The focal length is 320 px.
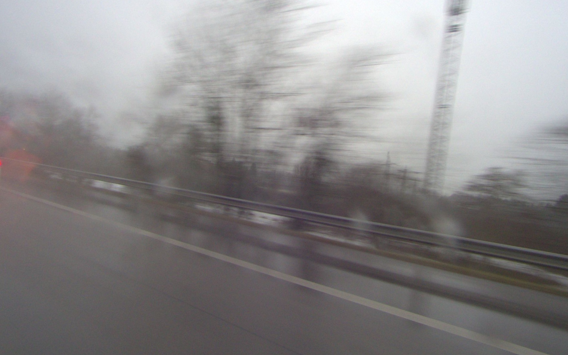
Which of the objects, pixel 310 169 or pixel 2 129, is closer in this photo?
pixel 2 129

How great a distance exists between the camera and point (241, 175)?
1727cm

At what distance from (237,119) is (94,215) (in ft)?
36.9

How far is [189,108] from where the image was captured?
56.9 ft

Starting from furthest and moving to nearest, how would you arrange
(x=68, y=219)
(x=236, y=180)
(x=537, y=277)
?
(x=236, y=180), (x=537, y=277), (x=68, y=219)

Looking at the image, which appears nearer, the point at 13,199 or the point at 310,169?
the point at 13,199

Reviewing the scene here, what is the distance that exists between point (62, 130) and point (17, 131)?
28.6 metres

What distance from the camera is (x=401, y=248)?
11.4 m

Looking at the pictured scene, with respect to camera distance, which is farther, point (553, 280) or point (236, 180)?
point (236, 180)

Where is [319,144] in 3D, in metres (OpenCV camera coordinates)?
(1.65, -1.48, 14.90)

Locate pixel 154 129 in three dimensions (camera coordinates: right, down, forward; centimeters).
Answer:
(-826, -295, 2068)

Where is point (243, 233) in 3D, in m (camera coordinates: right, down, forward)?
(-2.07, 2.75, 16.26)

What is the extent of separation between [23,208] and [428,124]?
13184mm

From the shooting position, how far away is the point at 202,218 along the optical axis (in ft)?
37.0

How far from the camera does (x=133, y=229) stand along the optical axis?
7.62 m

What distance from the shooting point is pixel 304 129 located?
15649 millimetres

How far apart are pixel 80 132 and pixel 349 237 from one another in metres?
31.1

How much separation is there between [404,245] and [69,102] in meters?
35.6

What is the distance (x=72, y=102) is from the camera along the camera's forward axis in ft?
110

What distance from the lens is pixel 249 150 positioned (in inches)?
643

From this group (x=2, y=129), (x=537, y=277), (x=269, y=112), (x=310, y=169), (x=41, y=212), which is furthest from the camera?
(x=310, y=169)

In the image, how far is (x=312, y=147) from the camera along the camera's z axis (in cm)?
1477

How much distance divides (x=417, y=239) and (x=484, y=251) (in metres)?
1.48
